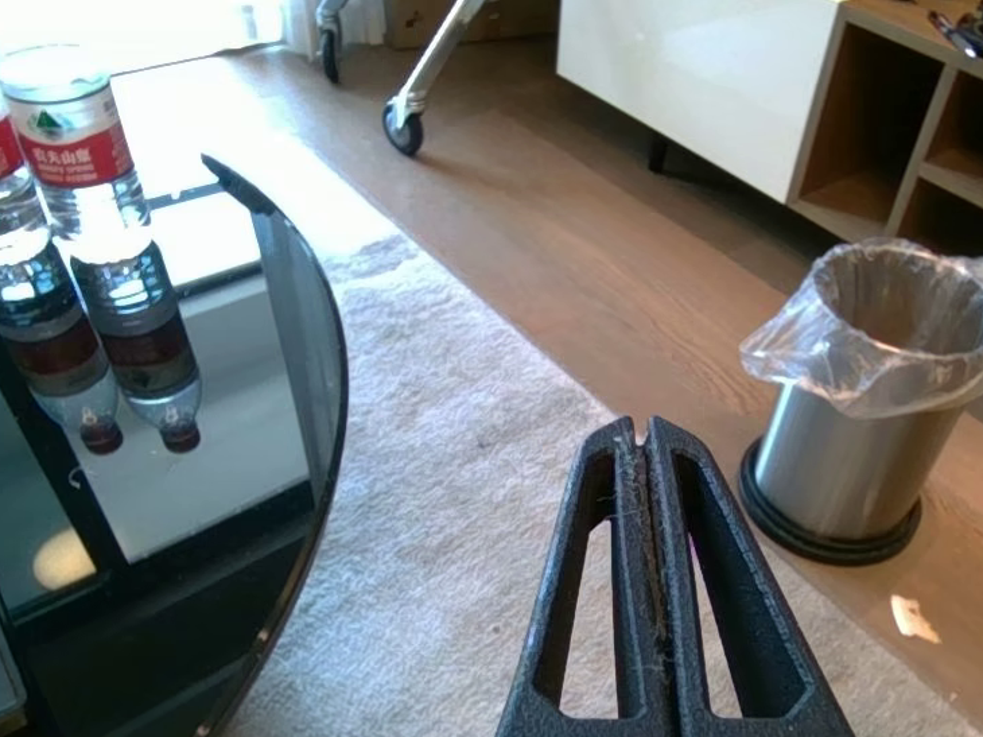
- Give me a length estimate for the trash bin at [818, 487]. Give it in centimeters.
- 36.0 centimeters
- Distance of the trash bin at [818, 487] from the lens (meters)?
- 1.000 meters
